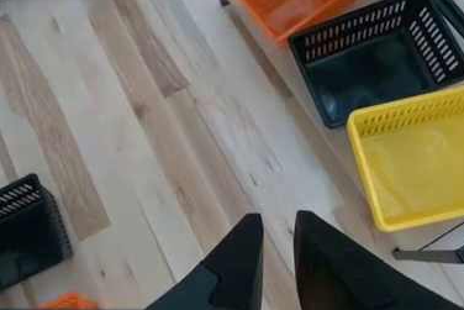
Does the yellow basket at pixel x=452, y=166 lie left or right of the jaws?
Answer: Right, that's it.
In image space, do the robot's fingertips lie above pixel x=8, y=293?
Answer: Yes.
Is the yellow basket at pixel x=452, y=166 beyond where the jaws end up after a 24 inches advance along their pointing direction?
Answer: No.
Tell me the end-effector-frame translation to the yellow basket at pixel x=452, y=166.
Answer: You'd move 8.1 inches to the right, 3.6 inches down and 11.1 inches forward.
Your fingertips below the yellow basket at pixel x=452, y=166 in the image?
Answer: Yes.
